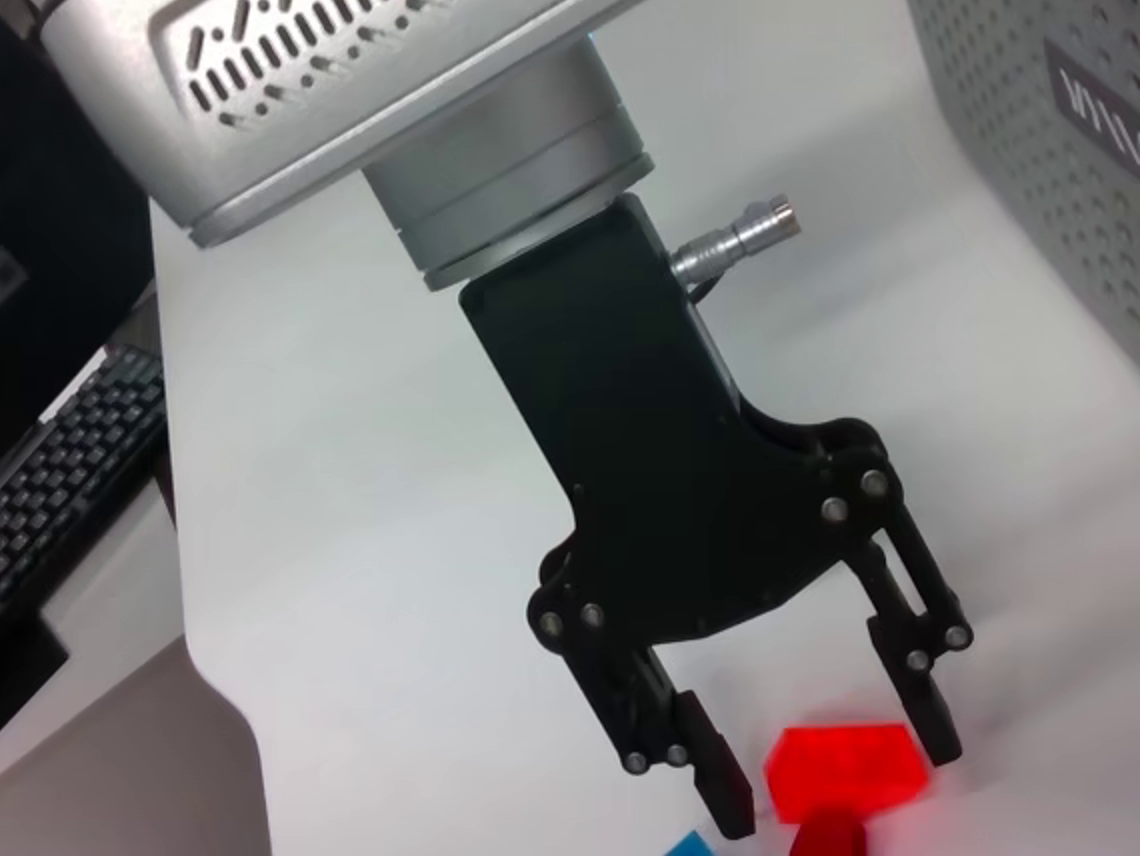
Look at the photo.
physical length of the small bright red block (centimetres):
3.7
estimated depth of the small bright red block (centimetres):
29.3
